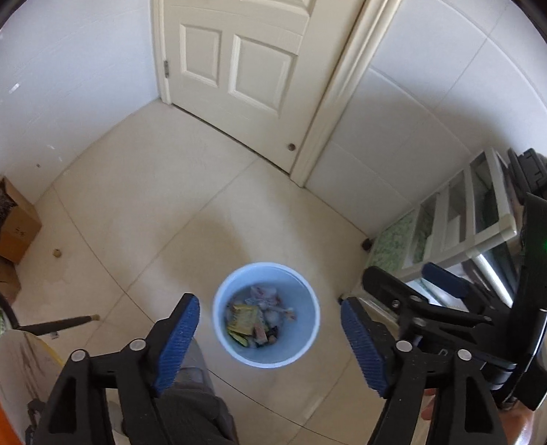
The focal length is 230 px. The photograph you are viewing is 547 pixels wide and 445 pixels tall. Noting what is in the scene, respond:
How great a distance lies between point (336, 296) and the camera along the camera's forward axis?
794 millimetres

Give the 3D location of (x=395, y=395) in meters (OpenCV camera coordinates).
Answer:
(0.045, 0.061, 0.057)

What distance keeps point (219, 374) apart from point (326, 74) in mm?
933

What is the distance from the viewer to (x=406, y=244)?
1.892 ft

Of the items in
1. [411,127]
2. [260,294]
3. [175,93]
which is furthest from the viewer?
[175,93]

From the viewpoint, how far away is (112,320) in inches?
22.73

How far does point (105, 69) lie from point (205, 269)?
950mm

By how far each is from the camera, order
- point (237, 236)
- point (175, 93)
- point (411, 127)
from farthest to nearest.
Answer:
point (175, 93) → point (237, 236) → point (411, 127)

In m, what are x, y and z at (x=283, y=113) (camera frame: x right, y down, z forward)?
(0.035, -0.373, 0.731)

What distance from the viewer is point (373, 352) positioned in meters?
0.085

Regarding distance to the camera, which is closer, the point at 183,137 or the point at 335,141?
the point at 335,141

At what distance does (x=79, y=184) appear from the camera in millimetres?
732

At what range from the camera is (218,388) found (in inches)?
22.60

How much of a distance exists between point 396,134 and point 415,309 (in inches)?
21.91

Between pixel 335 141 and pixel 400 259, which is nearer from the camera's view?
pixel 400 259

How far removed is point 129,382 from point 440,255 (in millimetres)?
540

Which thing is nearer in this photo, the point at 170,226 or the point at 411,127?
the point at 411,127

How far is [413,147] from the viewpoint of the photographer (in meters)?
0.532

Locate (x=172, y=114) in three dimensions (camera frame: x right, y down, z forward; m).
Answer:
(-0.497, -0.538, 0.985)

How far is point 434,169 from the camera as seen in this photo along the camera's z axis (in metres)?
0.530

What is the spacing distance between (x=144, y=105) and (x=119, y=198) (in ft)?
1.906

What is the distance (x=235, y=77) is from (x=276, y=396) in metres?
1.100

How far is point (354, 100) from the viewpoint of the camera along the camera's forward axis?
0.545 metres
